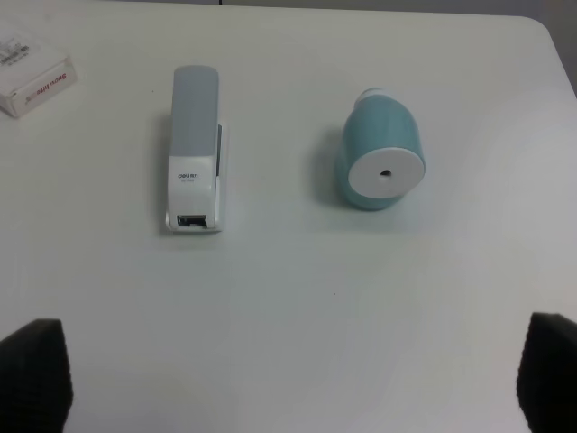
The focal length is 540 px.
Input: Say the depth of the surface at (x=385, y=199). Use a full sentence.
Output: Looking through the camera, the surface at (x=385, y=199) is about 45.5 centimetres away.
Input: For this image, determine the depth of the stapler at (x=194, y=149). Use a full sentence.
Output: The stapler at (x=194, y=149) appears at a camera distance of 43.1 centimetres.
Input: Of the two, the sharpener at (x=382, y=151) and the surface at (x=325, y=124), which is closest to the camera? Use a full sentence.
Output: Checking the sharpener at (x=382, y=151) against the surface at (x=325, y=124), the one with less depth is the sharpener at (x=382, y=151).
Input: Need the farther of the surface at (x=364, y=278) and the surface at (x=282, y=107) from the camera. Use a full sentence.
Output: When the surface at (x=364, y=278) and the surface at (x=282, y=107) are compared by camera distance, the farther is the surface at (x=282, y=107).
